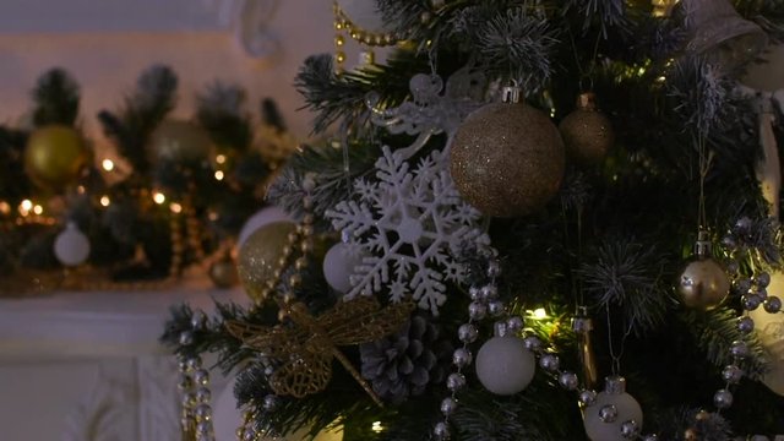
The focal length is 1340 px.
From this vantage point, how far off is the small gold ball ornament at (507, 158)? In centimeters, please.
85.7 centimeters.
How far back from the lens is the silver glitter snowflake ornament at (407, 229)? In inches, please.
37.7 inches.
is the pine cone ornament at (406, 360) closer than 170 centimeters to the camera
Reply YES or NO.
YES.
